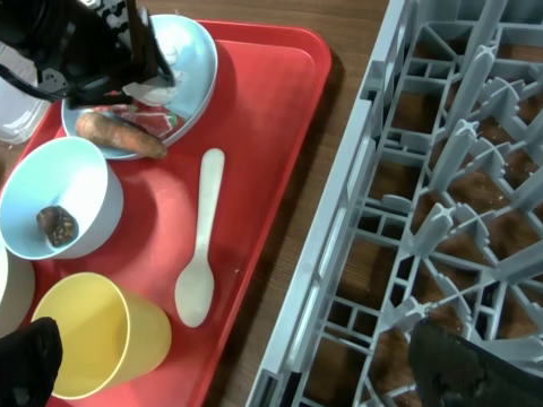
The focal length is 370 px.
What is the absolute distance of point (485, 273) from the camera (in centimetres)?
25.3

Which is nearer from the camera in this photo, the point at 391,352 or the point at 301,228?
the point at 391,352

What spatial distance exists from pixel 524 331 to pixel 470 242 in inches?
2.45

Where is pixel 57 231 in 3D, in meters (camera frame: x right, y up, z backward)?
(-0.202, -0.026, -0.327)

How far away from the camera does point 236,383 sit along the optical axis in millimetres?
270

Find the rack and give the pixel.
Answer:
(465, 170)

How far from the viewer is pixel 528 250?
20.8cm

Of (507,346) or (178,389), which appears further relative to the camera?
(178,389)

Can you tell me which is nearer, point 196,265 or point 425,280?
point 425,280

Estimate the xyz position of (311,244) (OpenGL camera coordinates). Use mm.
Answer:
(20, -22, -197)

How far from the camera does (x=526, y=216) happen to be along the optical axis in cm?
26.5

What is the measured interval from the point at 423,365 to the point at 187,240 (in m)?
0.25

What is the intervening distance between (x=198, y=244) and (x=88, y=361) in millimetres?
120

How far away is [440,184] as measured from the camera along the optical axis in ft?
0.89

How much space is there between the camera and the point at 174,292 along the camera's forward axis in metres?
0.30

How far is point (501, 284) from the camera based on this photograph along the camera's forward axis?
0.25m

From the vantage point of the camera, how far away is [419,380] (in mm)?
95

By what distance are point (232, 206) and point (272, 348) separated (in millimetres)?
160
